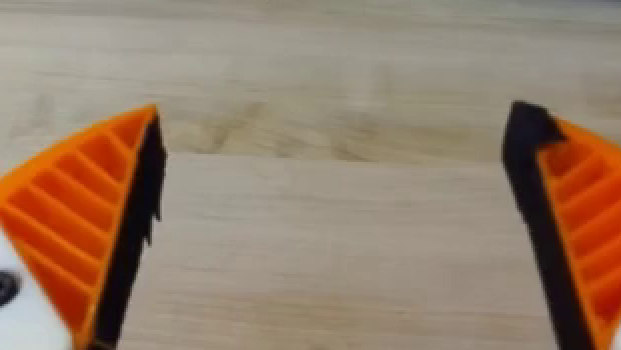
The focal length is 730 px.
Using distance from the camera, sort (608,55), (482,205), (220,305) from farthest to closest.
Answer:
(608,55) → (482,205) → (220,305)

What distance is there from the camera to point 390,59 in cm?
46.4

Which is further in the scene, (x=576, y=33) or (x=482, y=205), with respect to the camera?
(x=576, y=33)

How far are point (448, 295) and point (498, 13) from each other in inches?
9.42

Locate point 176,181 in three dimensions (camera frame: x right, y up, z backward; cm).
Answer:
(-7.1, -0.3, -39.5)

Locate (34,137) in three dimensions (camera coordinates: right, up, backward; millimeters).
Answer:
(-157, 22, -420)

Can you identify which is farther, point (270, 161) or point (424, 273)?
point (270, 161)

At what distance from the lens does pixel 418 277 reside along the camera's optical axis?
349 millimetres

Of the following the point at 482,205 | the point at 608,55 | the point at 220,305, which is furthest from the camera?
the point at 608,55

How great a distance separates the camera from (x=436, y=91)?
443mm

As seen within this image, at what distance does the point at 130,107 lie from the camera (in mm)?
437

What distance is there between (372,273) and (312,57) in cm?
17.1

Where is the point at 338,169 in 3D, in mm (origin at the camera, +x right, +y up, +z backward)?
(15, 4, -398)

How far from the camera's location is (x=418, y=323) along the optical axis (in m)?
0.332

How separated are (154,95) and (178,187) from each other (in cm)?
8.1

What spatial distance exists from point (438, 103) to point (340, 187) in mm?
90

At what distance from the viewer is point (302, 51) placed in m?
0.473

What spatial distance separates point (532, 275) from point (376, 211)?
0.267ft

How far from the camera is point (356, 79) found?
452 millimetres

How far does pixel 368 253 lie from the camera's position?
1.179 ft

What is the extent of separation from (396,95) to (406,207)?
0.090m

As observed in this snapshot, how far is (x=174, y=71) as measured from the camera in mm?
460

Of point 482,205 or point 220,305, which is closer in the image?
point 220,305
